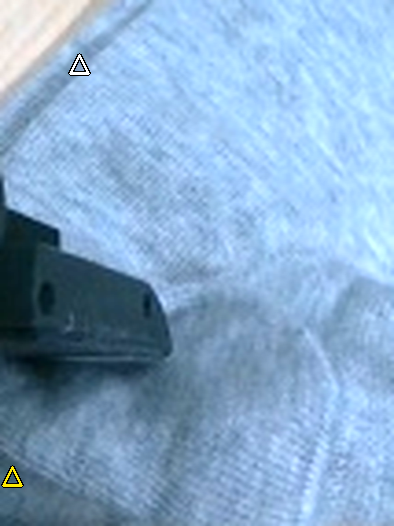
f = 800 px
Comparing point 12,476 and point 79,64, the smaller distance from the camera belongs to point 12,476.
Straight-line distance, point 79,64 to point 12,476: 0.06 m.
